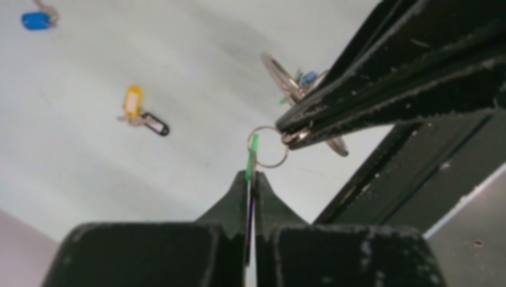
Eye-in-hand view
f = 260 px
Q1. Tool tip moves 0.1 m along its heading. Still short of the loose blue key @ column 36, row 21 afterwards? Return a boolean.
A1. True

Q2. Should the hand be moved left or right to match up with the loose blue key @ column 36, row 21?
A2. Left

